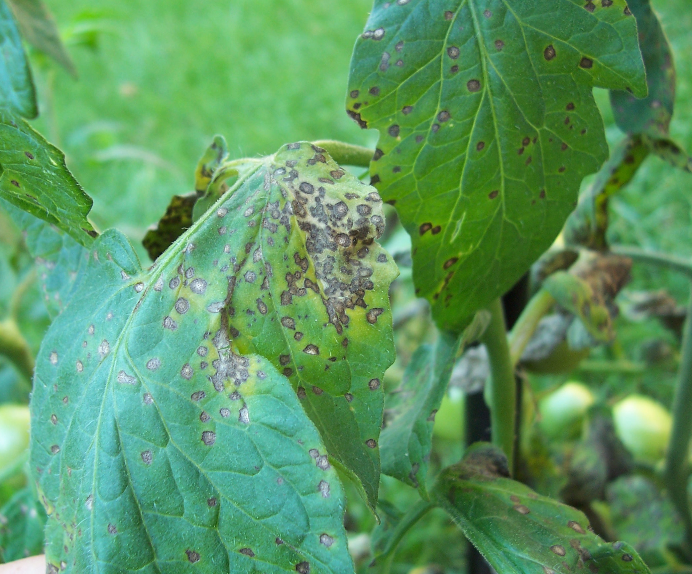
Before I pick it up, is the green stem at column 500, row 382 wider than 3 cm? Return a boolean.
=> false
Pick the nearer of the green tomato fruit at column 643, row 427 and the green stem at column 500, row 382.
=> the green stem
I'm curious how wide the green tomato fruit at column 643, row 427 is. Use cm.
=> 4.6 cm
When you look at this picture and think about how far things are from the camera, which would you say is nearer, the green tomato leaf at column 420, row 407 or the leaf with brown spots at column 601, row 191?
=> the green tomato leaf
